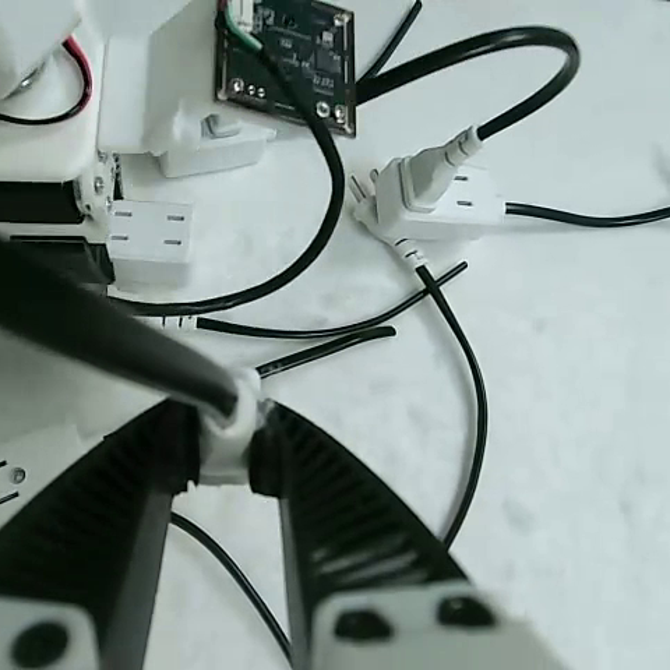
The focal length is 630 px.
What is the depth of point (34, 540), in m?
0.088
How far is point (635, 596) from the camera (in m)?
0.239
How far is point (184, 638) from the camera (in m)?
0.221
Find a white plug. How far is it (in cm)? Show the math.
Pixel: (429, 196)
Opposite edges: (366, 224), (490, 177)
Size in the image = √((490 − 366)² + (224 − 177)²) = 133 px
Actual size ≈ 5.7 cm
Distance = focal length × actual size / size in the image = 630 × 5.7 / 133 = 27.0 cm
